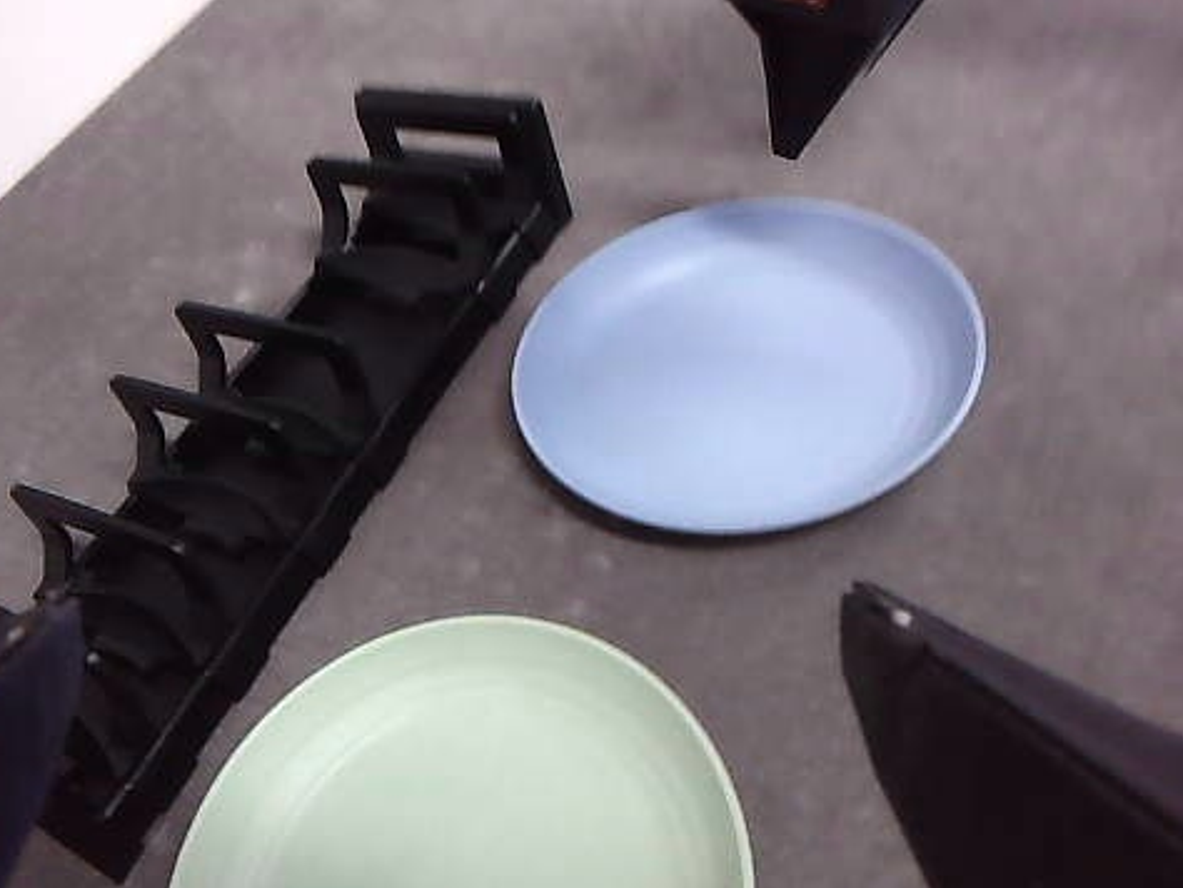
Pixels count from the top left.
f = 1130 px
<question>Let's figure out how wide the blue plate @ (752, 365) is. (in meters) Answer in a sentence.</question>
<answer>Edge to edge, the blue plate @ (752, 365) spans 0.197 m.</answer>
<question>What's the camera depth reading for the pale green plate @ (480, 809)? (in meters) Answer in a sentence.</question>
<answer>The z-distance from the camera to the pale green plate @ (480, 809) is 0.405 m.</answer>
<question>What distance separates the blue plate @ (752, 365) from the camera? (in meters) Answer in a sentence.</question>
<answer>Seen from the camera, the blue plate @ (752, 365) lies at a depth of 0.513 m.</answer>
